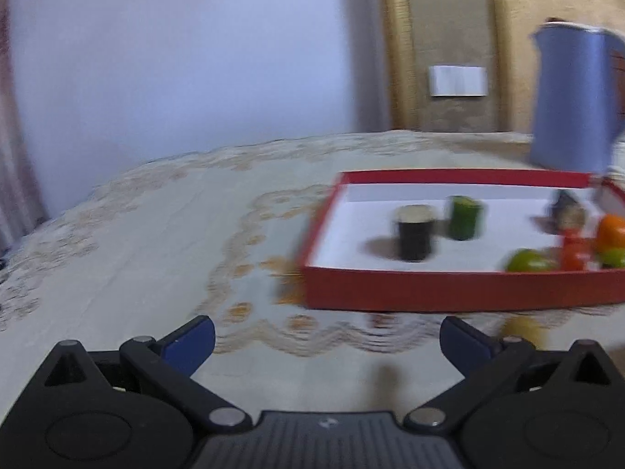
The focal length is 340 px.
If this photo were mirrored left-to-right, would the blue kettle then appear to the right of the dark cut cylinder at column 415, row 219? no
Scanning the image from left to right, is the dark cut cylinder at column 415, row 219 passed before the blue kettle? yes
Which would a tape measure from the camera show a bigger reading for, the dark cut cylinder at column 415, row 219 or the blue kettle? the blue kettle
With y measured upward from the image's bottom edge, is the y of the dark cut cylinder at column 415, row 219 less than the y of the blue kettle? yes
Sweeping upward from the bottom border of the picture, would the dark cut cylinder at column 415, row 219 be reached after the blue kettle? no
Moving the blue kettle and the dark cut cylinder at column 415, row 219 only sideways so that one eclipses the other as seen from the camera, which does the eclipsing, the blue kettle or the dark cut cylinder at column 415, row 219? the dark cut cylinder
